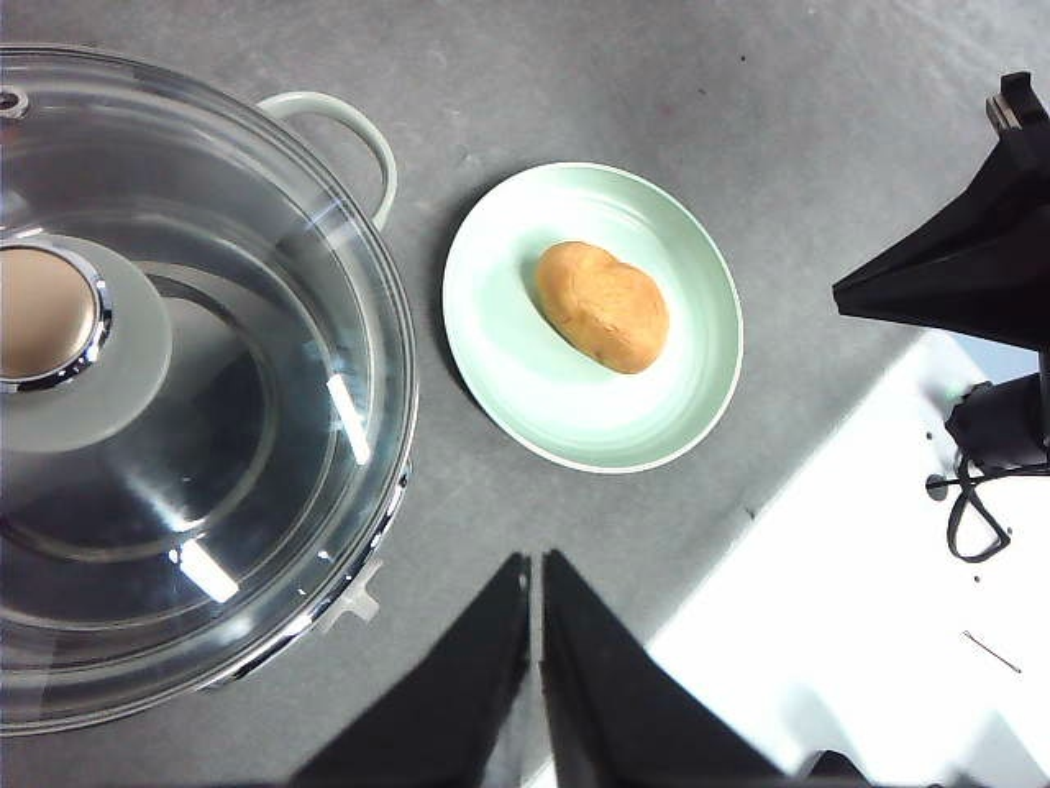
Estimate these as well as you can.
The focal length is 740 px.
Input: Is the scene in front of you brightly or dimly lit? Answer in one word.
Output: Brightly
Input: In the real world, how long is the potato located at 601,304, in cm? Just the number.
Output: 9
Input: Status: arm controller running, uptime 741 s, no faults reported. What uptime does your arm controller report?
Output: My arm controller reports an uptime of 741 s.
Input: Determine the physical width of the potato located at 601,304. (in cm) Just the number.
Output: 6
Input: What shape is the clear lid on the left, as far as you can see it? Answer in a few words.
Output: Round, like a circle
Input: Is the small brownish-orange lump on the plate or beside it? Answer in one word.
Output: On
